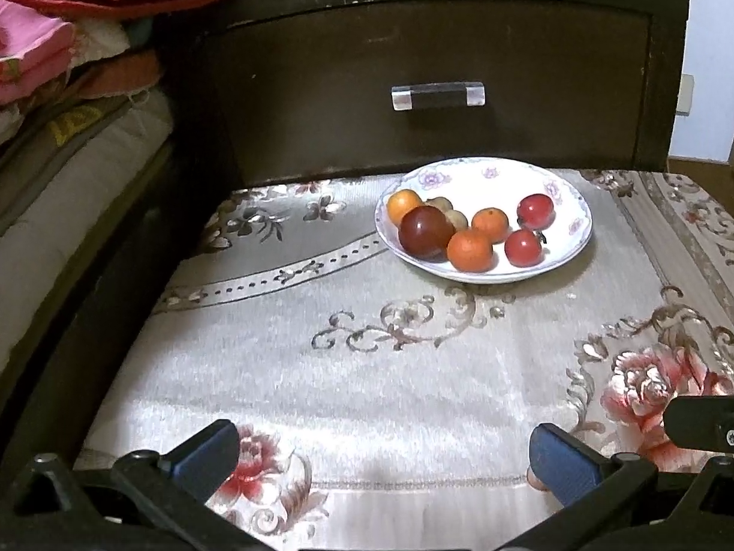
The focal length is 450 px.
1. left or right: which way does the white floral plate at (570,199) go to reach the dark red fruit at (426,231)?
left
2. Compared with the dark nightstand drawer at (439,86), which side is the white floral plate at (570,199) on in the image, left or right?
right
3. how far and which way, in camera directions (left/right, up/down, forward/back), is the dark nightstand drawer at (439,86) from the floral cloth at (380,362)? I need it in centimetres.
right by 5.6 centimeters, then up by 25.2 centimeters, then forward by 9.3 centimeters
4. Quick check: is the dark red fruit at (426,231) more than 7 centimeters wide? Write 1 for yes and 0 for no.
0
5. To drag the floral cloth at (380,362) across to the white floral plate at (570,199), does it go up or down in the image?
up
